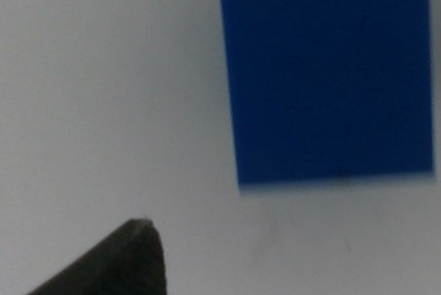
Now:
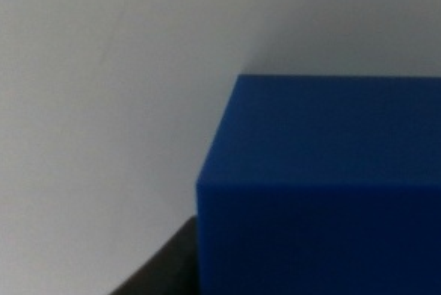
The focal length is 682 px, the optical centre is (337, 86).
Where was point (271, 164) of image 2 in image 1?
[277, 13]
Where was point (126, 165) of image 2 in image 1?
[159, 74]
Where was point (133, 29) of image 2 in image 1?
out of view
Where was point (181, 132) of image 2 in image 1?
[200, 47]
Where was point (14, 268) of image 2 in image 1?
[70, 159]
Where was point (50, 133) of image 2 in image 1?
[104, 51]
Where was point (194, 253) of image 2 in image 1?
on the gripper
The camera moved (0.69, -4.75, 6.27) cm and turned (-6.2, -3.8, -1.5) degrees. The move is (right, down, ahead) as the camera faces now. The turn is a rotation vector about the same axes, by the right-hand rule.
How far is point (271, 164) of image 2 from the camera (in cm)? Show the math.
Match in image 1: (277, 13)
Lens distortion: small
Corrected for the turn = (277, 13) rotated by (6.2, 3.8, 1.5) degrees = (325, -63)
Parallax in y = -63 - 164 = -227 px
Pixels from centre = -63 - 86 = -149 px
Depth = (focal length × move down - pixels from centre × move ahead) / parallax = (682 × (-4.75) - (-149) × 6.27) / (-227) = (-3239.5 - (-934.23)) / (-227) = -2305.27 / (-227) = 10.2 cm
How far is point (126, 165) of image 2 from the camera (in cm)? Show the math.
Match in image 1: (159, 74)
Lens distortion: small
Corrected for the turn = (159, 74) rotated by (6.2, 3.8, 1.5) degrees = (207, -4)
Parallax in y = -4 - 165 = -169 px
Pixels from centre = -4 - 86 = -90 px
Depth = (focal length × move down - pixels from centre × move ahead) / parallax = (682 × (-4.75) - (-90) × 6.27) / (-169) = (-3239.5 - (-564.3)) / (-169) = -2675.2 / (-169) = 15.8 cm
